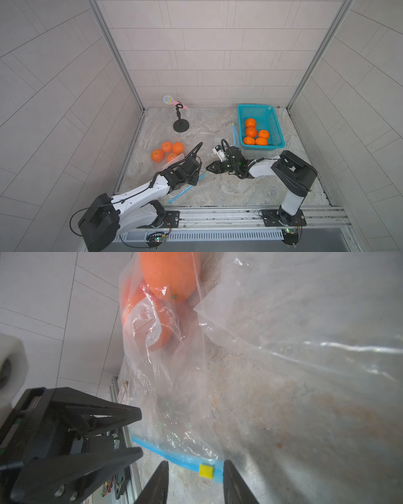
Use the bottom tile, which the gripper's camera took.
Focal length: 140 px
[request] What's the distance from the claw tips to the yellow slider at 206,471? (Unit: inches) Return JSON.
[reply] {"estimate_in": 2.0}
